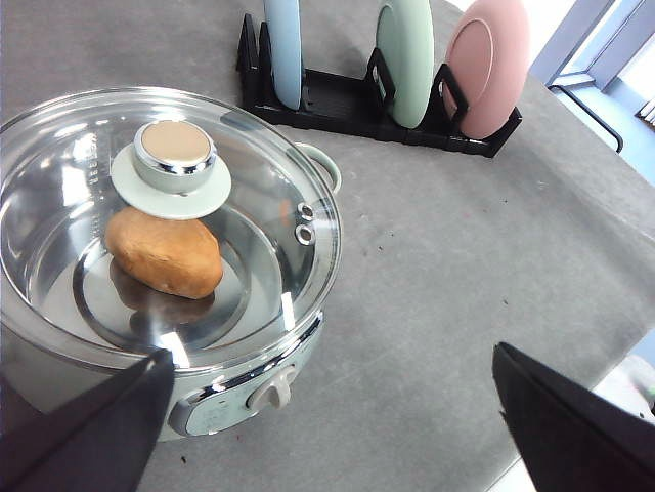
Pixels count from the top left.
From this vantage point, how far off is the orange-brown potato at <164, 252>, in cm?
33.8 cm.
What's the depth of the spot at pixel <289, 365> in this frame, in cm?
31.6 cm.
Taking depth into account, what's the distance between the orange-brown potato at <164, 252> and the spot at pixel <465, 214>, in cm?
43.4 cm.
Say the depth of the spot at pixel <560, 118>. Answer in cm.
92.8 cm.
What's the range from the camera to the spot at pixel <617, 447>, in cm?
7.7 cm.
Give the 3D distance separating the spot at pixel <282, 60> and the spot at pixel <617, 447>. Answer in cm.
52.2 cm.
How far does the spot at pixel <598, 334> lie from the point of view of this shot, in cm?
58.7 cm.
